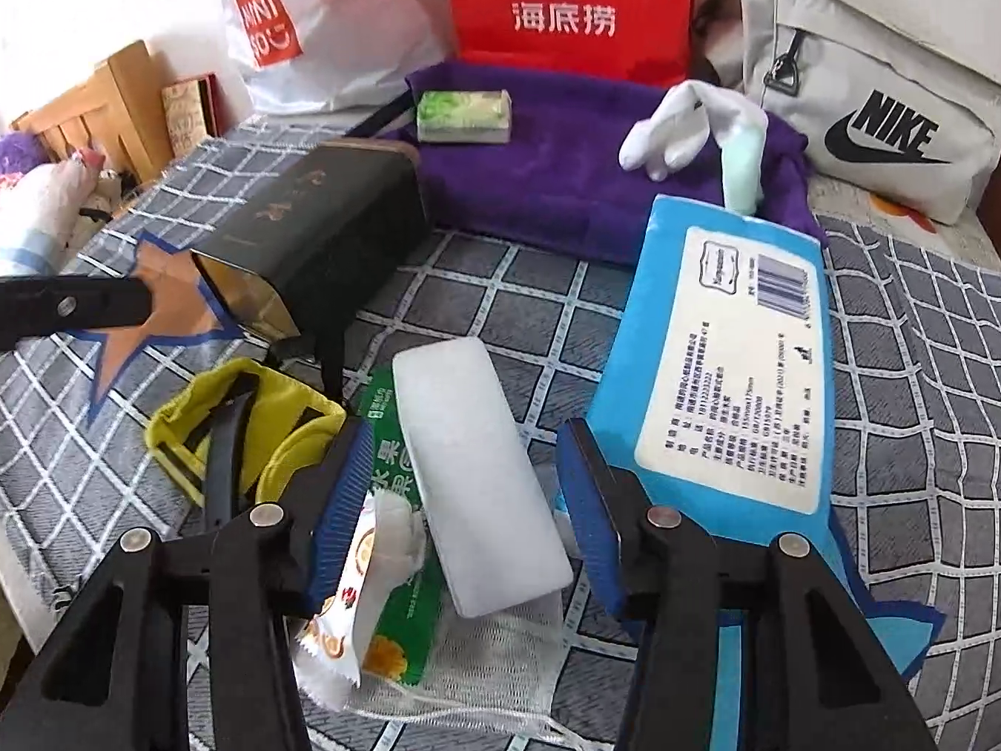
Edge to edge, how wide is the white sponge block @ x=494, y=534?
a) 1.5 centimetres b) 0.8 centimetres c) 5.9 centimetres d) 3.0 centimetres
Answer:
d
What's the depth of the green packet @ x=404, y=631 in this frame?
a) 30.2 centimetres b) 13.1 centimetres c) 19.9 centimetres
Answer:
b
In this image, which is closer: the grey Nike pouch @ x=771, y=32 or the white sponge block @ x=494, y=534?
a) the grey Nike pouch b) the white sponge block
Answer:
b
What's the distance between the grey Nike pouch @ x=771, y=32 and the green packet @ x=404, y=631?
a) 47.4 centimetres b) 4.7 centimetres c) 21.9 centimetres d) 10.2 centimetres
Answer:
a
